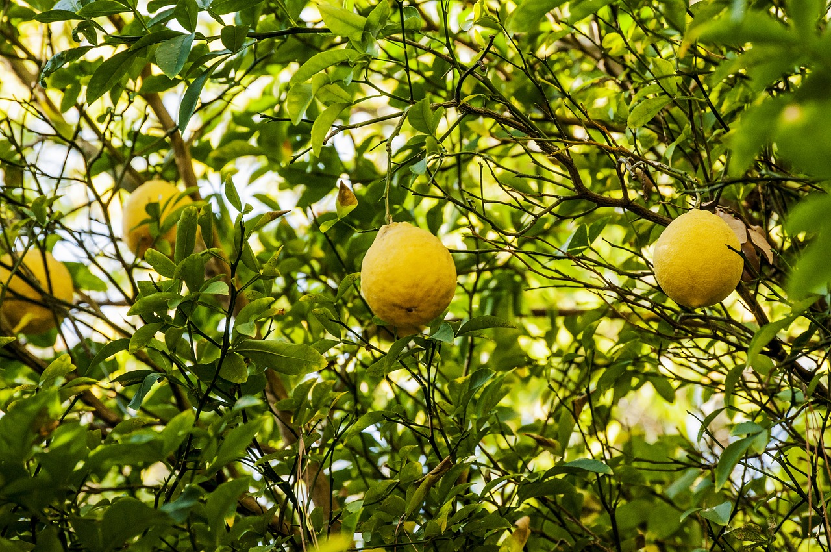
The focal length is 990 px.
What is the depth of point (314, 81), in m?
0.793
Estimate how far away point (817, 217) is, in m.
0.452
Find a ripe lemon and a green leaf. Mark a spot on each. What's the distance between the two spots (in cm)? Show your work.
Ripe lemon: pixel (407, 276), depth ≈ 74.2 cm
Green leaf: pixel (282, 356), depth ≈ 74.3 cm
Gap across the image ≈ 11.2 cm
Depth gap = 74.3 - 74.2 = 0.1 cm
Total distance = √(gap across the image² + depth gap²) = √(11.2² + 0.1²) = 11.2 cm
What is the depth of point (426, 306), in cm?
75.4
